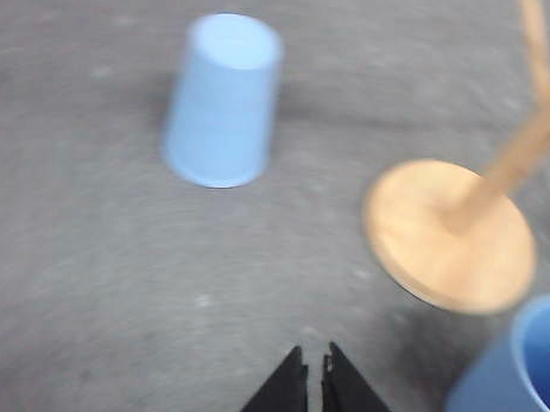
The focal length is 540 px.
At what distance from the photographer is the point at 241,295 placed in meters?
0.386

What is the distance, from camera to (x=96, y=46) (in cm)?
50.9

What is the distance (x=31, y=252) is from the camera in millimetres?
376

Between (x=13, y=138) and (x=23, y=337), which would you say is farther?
(x=13, y=138)

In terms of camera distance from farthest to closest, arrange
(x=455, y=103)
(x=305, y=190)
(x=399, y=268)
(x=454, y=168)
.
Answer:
(x=455, y=103) > (x=454, y=168) > (x=305, y=190) > (x=399, y=268)

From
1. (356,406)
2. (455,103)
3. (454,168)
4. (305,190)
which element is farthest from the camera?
(455,103)

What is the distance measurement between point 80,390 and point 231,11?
0.412 m

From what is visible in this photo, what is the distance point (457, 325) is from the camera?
15.95 inches

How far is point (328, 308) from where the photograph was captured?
39.3 cm

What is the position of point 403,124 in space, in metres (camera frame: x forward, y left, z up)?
(0.535, -0.128, 0.082)

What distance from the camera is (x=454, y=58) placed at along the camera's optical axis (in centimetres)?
62.0

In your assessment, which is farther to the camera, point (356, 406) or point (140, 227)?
point (140, 227)

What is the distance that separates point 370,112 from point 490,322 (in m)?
0.234

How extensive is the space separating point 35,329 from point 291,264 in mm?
177

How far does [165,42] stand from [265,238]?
23.4 centimetres

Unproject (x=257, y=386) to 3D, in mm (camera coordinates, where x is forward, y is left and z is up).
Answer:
(348, 12, -118)

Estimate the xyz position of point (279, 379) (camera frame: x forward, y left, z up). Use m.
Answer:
(0.106, -0.001, -0.034)

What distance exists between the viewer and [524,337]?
320mm

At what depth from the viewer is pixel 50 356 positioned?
337 millimetres

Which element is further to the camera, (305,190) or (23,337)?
(305,190)

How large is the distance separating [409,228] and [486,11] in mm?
411

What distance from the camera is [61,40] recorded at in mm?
504

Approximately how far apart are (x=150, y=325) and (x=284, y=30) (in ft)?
1.179
